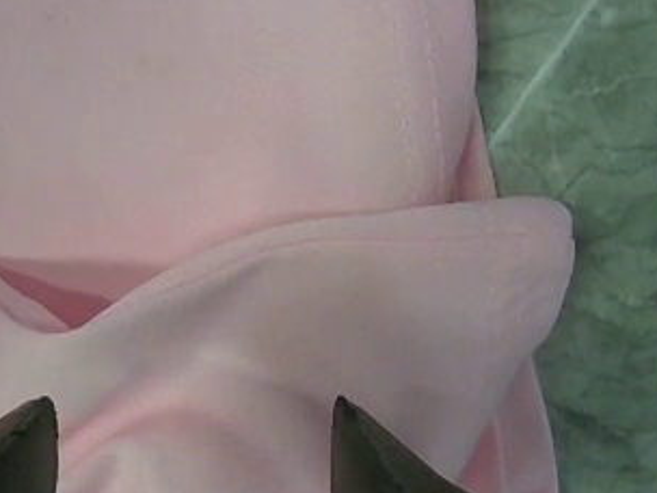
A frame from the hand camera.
Where along the depth axis is pixel [167, 76], counting from the camera (cm)? Just the number.

18.5

Length of the straight line joining pixel [143, 316] and pixel [46, 314] (cm)? Just the number.

3.1

Quick check: how far is pixel [539, 44] from pixel [145, 282] (cm)? Just the number.

9.7

How far off is pixel [444, 429] from pixel [573, 48] (cm)? Just the number.

7.8

Is distance camera to pixel [539, 44] smaller than 40 centimetres?

yes

How far into the scene is pixel [145, 282], counting from the camera (cm)? Just the number.

19.4

